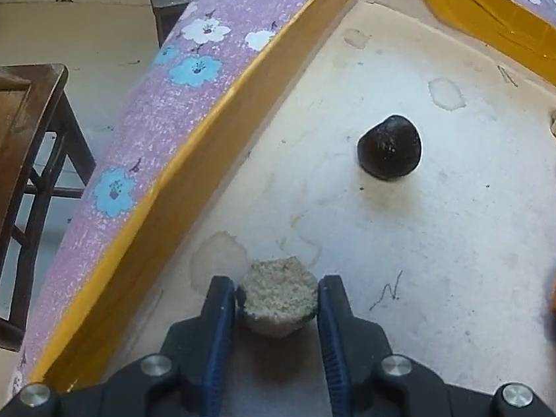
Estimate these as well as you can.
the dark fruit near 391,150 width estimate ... 27 mm
